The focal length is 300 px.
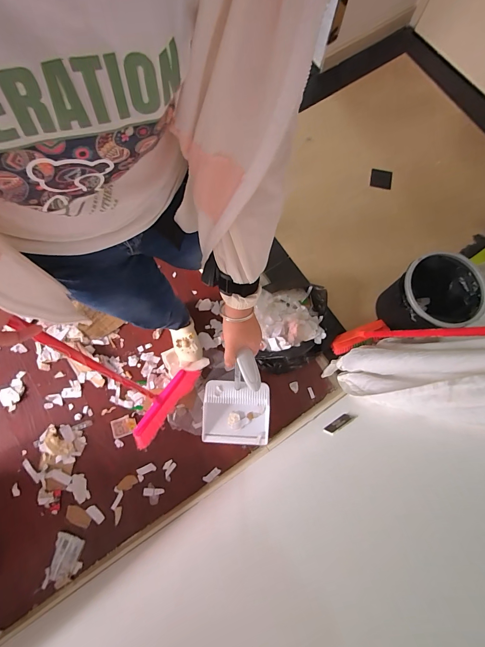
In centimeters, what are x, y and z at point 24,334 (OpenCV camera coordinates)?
(-34.8, 1.7, 47.6)

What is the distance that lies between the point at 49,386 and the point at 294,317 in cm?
100.8

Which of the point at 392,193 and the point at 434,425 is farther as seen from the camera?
the point at 392,193

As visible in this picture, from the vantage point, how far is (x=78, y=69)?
0.18 meters

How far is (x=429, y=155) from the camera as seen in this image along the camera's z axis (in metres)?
1.53

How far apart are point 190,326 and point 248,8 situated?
3.500ft

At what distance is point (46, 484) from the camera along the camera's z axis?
3.633 feet

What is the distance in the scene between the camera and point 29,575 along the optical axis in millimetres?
1029

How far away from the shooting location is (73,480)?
3.657 feet

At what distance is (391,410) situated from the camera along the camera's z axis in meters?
0.78

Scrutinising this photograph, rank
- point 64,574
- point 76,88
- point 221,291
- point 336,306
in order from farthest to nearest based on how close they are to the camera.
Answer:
1. point 336,306
2. point 64,574
3. point 221,291
4. point 76,88

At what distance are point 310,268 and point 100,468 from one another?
1.30 metres

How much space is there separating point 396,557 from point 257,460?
1.708 feet

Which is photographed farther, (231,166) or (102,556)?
(102,556)

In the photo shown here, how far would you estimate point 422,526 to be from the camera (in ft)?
2.02

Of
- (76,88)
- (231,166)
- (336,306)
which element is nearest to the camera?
(76,88)

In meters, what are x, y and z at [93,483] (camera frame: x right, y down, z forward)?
(-0.551, 0.591, 1.118)

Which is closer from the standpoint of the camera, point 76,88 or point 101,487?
point 76,88

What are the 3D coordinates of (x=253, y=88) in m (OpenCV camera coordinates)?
(0.008, -0.179, 0.230)

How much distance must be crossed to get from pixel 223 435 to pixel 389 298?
87.4cm

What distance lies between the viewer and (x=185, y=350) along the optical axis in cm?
120.6

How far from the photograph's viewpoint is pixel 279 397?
1207 millimetres

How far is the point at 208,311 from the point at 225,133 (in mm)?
1032
